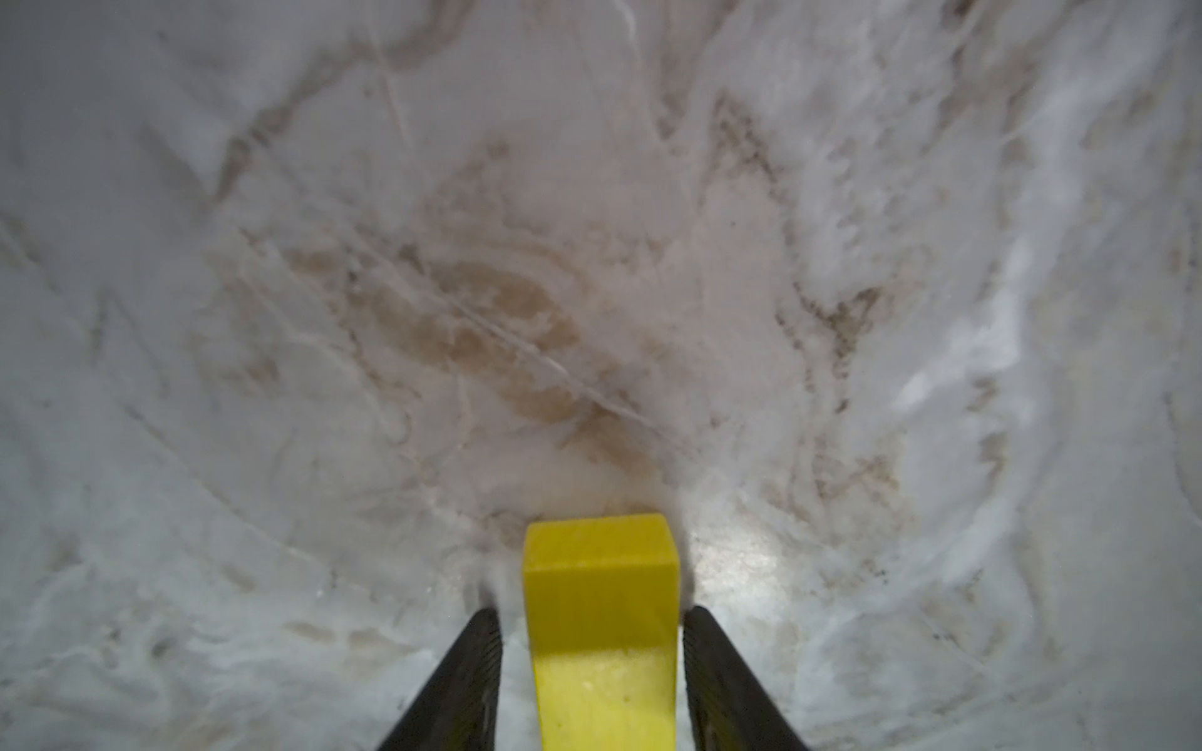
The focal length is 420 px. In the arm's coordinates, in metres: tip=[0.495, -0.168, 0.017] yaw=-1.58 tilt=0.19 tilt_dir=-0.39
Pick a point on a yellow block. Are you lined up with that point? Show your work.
Yellow block: at (598, 565)
Where the gripper would land: (593, 628)
Gap right in the image ≈ 0.001 m
Gap up in the image ≈ 0.025 m
Image right, in the arm's axes = (cos(yaw), sin(yaw)) = (cos(-1.58), sin(-1.58)) = (-0.009, -1.000)
Image up, in the arm's axes = (-sin(yaw), cos(yaw)) = (1.000, -0.009)
Move = gap right * image right + gap up * image up = 0.001 * (-0.009, -1.000) + 0.025 * (1.000, -0.009) = (0.025, -0.001) m
Goal = tip + move = (0.495, -0.168) + (0.025, -0.001) = (0.520, -0.169) m
Length of the move = sqrt(0.025^2 + (-0.001)^2) = 0.025 m
Lined up (within 0.02 m)? 0.025 >= 0.02, so no
